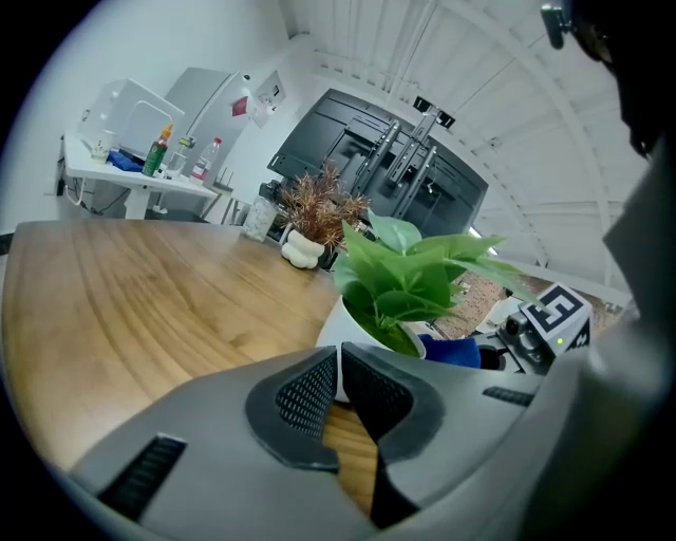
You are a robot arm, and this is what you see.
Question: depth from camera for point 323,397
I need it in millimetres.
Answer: 80 millimetres

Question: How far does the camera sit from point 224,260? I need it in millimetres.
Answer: 239 millimetres

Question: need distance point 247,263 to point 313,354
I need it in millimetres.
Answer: 253 millimetres

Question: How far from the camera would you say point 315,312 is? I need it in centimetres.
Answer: 27 centimetres

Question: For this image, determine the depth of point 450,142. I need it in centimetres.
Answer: 161 centimetres

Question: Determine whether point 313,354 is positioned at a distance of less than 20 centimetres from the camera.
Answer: yep

